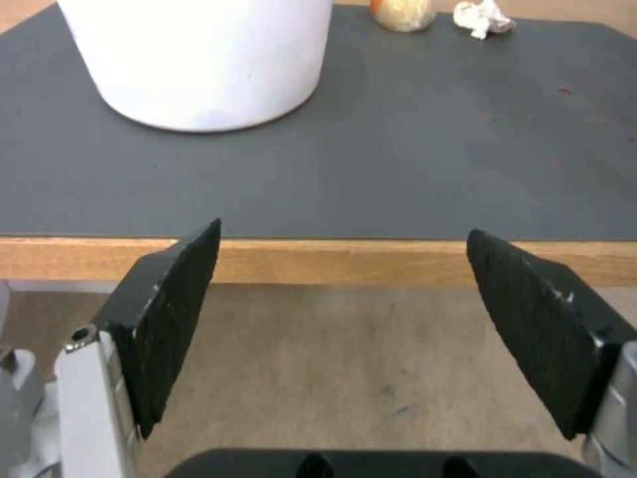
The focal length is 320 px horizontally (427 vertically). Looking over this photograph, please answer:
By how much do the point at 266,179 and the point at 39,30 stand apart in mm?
295

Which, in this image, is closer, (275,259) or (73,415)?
(73,415)

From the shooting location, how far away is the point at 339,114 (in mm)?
258

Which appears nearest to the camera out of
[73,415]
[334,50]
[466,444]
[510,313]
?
[73,415]

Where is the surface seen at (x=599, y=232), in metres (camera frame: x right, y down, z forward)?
(0.168, -0.004, 0.191)

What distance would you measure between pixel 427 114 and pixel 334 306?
3.019ft

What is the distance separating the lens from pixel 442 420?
919 millimetres

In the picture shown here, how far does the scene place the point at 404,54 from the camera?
0.354 meters

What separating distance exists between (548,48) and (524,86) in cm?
13.6

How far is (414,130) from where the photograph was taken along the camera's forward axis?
0.251 meters

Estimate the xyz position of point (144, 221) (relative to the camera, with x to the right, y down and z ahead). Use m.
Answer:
(-0.090, -0.008, 0.168)

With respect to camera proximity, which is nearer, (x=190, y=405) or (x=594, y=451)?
(x=594, y=451)

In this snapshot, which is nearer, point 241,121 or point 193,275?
point 193,275

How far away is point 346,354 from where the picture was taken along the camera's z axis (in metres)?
1.039

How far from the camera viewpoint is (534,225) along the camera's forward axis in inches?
7.53

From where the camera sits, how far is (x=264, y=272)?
176 millimetres

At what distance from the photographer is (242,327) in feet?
3.538

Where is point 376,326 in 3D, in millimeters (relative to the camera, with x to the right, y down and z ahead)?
(201, 218, 1110)

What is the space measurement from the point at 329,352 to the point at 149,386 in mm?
993

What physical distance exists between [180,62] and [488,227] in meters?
0.190

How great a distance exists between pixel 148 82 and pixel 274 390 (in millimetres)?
864

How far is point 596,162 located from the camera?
23.9 cm

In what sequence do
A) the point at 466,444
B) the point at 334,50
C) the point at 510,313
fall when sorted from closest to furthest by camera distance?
the point at 510,313 < the point at 334,50 < the point at 466,444
